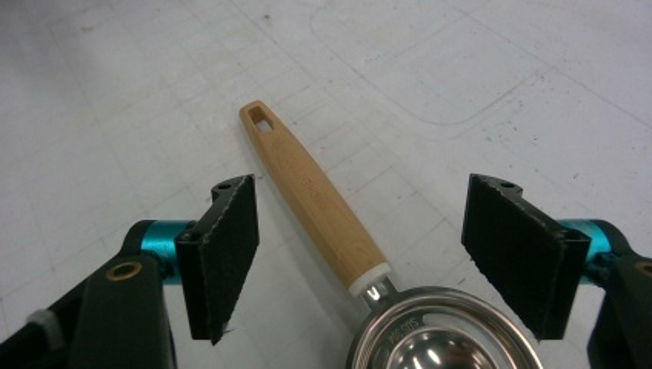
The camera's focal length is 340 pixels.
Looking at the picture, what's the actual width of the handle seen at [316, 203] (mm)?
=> About 22 mm.
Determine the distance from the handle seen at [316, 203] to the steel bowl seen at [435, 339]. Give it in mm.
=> About 73 mm.
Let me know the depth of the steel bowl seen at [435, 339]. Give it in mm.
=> About 131 mm.
